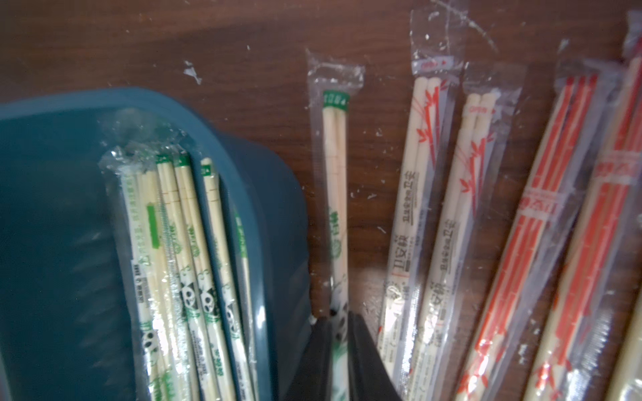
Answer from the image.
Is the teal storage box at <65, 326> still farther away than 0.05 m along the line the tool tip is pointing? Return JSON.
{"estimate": false}
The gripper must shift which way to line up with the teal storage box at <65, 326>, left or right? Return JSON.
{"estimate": "left"}
